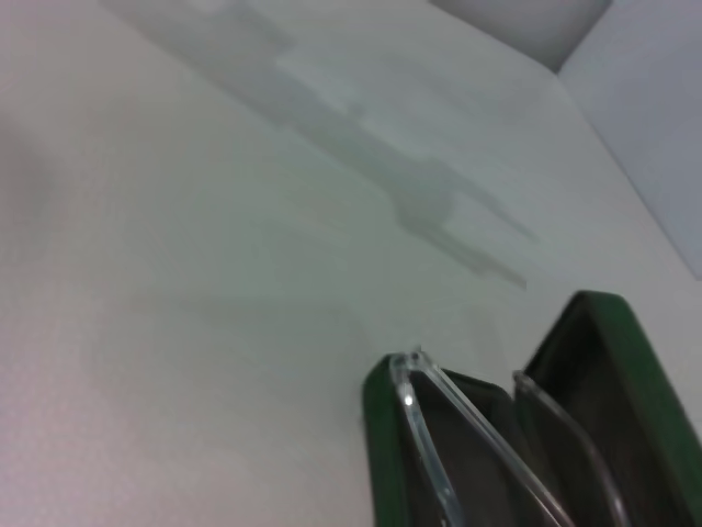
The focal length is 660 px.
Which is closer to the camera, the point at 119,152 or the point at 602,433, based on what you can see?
the point at 602,433

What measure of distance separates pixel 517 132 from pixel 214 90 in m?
0.282

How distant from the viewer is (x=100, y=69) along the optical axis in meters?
0.304

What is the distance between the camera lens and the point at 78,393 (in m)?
0.194

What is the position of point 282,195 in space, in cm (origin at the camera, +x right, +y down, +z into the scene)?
(-3.5, -3.3, 31.1)

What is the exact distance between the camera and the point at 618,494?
20.9 cm

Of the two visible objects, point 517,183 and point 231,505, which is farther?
point 517,183

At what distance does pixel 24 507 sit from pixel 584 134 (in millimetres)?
575

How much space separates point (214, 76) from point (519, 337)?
207 mm

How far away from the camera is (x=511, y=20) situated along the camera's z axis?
68.9cm

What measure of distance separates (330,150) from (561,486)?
0.682ft

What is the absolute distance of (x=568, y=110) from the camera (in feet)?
2.147

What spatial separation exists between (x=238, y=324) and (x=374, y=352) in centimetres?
5.9

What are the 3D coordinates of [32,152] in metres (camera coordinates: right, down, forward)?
(-0.121, -0.042, 0.249)

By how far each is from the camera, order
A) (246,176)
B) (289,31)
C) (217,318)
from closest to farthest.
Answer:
(217,318) → (246,176) → (289,31)

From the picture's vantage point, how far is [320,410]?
236 millimetres

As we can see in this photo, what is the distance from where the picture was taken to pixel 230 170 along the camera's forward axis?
30.3 cm

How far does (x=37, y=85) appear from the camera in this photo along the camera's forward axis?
27.5 cm

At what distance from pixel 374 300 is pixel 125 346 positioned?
0.115 metres

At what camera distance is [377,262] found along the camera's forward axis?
31.4 cm

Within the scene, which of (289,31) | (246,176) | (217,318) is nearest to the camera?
(217,318)

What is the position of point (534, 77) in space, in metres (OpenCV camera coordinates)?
(0.177, -0.188, 0.669)

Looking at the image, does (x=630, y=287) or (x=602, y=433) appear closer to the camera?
(x=602, y=433)
